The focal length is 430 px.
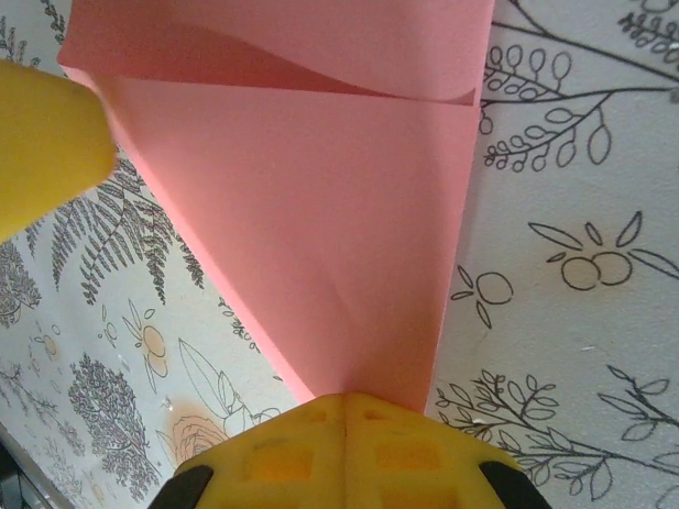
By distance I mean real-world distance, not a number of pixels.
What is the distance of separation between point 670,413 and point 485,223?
37 millimetres

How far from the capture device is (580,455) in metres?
0.07

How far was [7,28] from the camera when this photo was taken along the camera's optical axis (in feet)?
0.43

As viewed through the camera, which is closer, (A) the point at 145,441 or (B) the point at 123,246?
(B) the point at 123,246

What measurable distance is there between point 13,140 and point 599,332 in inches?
3.51

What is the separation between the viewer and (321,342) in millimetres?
90

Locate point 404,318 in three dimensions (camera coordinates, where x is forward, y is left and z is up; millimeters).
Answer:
(79, -12, -12)

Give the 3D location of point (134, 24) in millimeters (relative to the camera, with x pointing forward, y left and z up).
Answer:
(93, 45, 50)

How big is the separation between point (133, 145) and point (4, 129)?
48 millimetres

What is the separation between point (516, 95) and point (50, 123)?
7.0 centimetres

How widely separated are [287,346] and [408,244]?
4.0 centimetres

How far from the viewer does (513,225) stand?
0.215ft

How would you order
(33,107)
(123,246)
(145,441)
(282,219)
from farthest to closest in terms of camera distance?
(145,441)
(123,246)
(282,219)
(33,107)

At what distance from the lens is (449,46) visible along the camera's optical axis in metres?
0.06

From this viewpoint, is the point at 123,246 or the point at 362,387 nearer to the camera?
the point at 362,387

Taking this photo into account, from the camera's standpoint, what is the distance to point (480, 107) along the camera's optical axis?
6.3cm

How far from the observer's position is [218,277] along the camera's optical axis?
10.5cm

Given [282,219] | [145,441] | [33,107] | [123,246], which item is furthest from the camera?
[145,441]

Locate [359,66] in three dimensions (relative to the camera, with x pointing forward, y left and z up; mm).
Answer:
(69, -3, 30)

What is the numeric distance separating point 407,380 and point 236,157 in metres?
0.06

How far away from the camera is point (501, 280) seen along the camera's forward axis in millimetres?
69

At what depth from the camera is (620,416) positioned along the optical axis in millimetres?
64

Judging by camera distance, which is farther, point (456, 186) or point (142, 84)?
point (142, 84)
